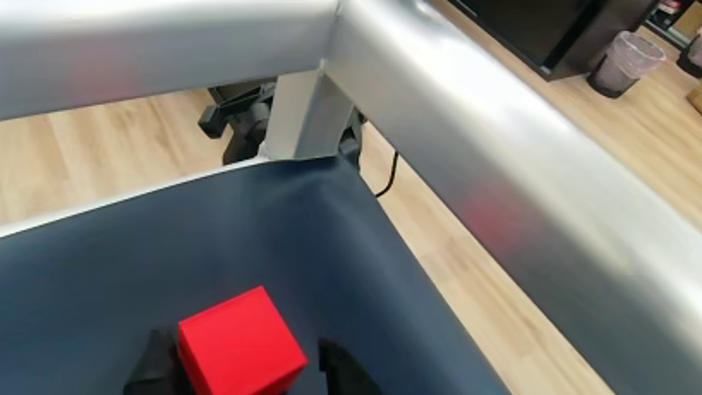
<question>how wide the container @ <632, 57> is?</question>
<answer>0.23m</answer>
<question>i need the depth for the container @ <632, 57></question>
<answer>2.26m</answer>
